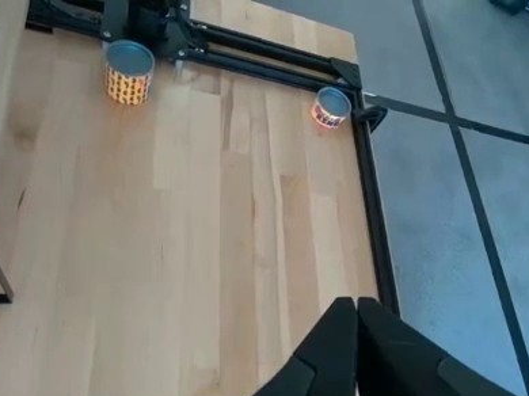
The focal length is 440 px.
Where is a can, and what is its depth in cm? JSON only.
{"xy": [129, 54], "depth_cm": 60.2}
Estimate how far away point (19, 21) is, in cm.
44.7
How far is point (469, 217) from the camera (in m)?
2.138
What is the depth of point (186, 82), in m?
0.695
